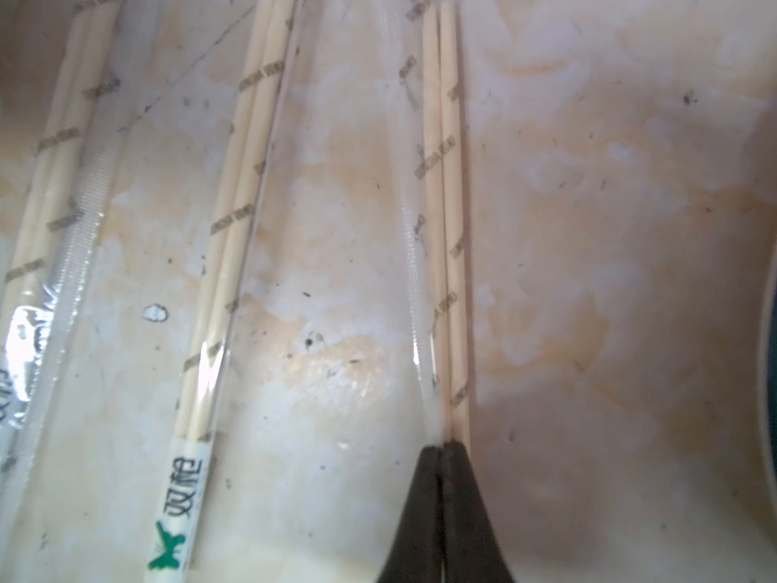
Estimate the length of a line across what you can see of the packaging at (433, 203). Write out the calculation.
True size: about 1.7 cm
Endpoints: (400, 205), (463, 202)
Apparent size = sqrt((463 - 400)^2 + (205 - 202)^2) = 63 px
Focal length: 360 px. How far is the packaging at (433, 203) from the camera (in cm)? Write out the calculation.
Distance from the camera = focal length * true size / apparent size = 360 * 1.7 / 63 = 9.7 cm
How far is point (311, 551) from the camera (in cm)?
10.5
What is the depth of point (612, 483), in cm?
10.0
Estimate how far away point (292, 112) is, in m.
0.10
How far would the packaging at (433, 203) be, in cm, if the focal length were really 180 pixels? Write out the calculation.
Distance from the camera = focal length * true size / apparent size = 180 * 1.7 / 63 = 4.9 cm
